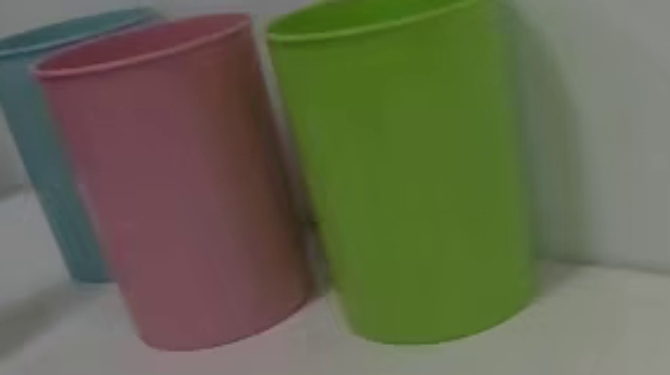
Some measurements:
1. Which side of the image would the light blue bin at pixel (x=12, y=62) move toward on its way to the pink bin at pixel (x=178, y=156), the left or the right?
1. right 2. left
1.
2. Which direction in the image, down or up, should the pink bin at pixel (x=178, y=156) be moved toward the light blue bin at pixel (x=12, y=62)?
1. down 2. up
2.
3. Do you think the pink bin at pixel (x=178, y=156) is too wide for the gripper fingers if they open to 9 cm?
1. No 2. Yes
2.
